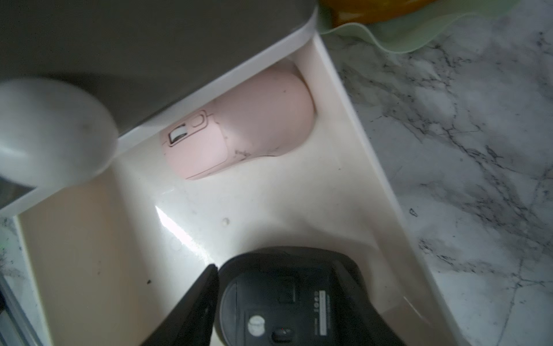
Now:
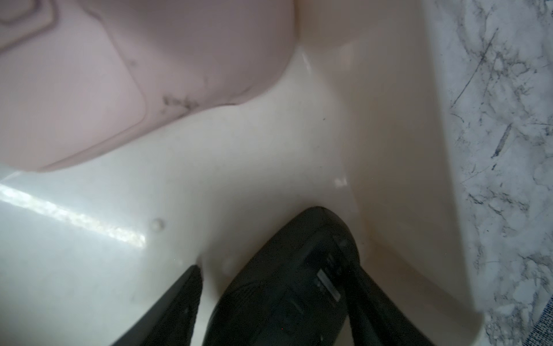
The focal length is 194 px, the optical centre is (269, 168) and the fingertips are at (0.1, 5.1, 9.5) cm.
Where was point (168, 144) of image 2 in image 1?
[239, 175]
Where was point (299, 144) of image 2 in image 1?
[319, 184]
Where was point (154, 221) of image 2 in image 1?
[224, 219]
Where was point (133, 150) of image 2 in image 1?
[221, 176]
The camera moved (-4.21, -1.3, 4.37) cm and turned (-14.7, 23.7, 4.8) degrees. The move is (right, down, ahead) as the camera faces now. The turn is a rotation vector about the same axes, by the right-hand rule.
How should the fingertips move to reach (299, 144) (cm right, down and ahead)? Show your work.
In image 1: (319, 184)
Lens distortion: small
With the camera's turn undone = (319, 184) rotated by (14.7, -23.7, -4.8) degrees = (236, 133)
Disparity in x = 236 - 299 = -63 px
Pixels from centre = 236 - 269 = -33 px
Depth = (focal length · move right - pixels from centre · move ahead) / disparity = (194 · (-4.21) - (-33) · 4.37) / (-63) = (-816.74 - (-144.21)) / (-63) = -672.53 / (-63) = 10.7 cm
Right of the camera = (x - centre x) · depth / focal length = (299 - 269) · 10.7 / 194 = 1.7 cm
Down from the camera = (y - centre y) · depth / focal length = (144 - 168) · 10.7 / 194 = -1.3 cm
Offset = (right, down, depth) - fingertips = (1.7, -1.3, 10.7) - (0.1, 5.1, 9.5) = (1.6, -6.4, 1.2) cm
Would closing now pinch that exact spot? no
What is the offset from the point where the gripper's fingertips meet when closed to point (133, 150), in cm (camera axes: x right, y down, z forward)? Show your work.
In image 1: (221, 176)
Lens distortion: small, but non-square pixels can throw off triangulation
Depth ≈ 7.9 cm
Right of the camera = (x - centre x) · depth / focal length = (133 - 269) · 7.9 / 194 = -5.5 cm
Down from the camera = (y - centre y) · depth / focal length = (150 - 168) · 7.9 / 194 = -0.7 cm
Offset = (right, down, depth) - fingertips = (-5.5, -0.7, 7.9) - (0.1, 5.1, 9.5) = (-5.6, -5.8, -1.6) cm
Would closing now pinch that exact spot? no
